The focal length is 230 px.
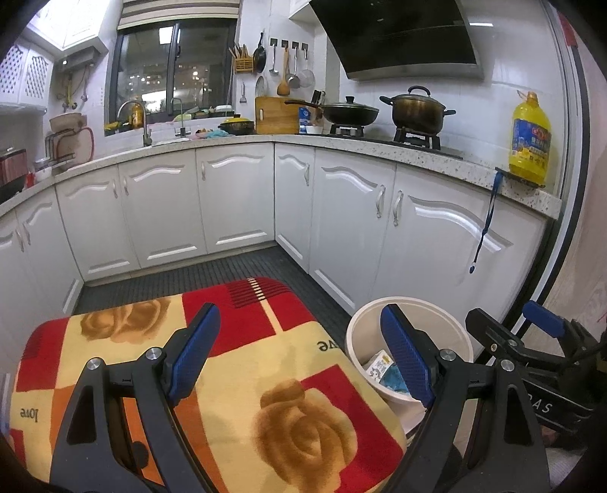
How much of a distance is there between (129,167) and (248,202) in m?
0.770

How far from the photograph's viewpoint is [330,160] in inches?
34.94

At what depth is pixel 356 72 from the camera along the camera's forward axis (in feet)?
3.772

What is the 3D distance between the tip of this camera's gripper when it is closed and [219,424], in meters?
0.189

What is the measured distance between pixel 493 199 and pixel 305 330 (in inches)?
17.74

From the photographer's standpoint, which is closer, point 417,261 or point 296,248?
point 417,261

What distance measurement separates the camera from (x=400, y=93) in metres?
1.049

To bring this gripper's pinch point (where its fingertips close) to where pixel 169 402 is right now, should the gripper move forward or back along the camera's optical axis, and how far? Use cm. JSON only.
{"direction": "back", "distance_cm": 7.5}

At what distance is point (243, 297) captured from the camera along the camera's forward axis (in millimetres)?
388

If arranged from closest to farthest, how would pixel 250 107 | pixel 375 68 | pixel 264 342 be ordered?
1. pixel 264 342
2. pixel 375 68
3. pixel 250 107

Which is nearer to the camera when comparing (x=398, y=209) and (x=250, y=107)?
(x=398, y=209)

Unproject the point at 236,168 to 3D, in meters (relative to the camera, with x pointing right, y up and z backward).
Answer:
(-0.377, 0.468, -1.277)

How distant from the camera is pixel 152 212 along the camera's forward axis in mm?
1136

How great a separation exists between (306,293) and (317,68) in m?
1.618

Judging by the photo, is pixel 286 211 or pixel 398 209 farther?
pixel 286 211

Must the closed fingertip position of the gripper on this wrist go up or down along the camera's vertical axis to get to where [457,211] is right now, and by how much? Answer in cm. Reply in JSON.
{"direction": "up", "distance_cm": 12.5}

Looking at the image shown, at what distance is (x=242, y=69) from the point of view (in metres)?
1.397

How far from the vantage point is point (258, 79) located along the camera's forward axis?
55.81 inches

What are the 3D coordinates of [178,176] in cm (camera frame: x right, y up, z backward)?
(-67.9, 40.0, -112.9)

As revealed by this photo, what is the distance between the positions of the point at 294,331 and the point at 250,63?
1921 mm

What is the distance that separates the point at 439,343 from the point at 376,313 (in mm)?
177

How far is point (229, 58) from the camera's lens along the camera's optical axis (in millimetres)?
1422

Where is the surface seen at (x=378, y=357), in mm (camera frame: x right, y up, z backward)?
(194, -271, -510)

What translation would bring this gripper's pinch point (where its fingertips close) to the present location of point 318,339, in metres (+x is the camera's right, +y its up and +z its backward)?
(0.025, -0.095, -0.181)

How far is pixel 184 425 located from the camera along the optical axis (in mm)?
178

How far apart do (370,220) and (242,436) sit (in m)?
0.720

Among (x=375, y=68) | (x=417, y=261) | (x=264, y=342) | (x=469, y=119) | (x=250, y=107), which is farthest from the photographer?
(x=250, y=107)
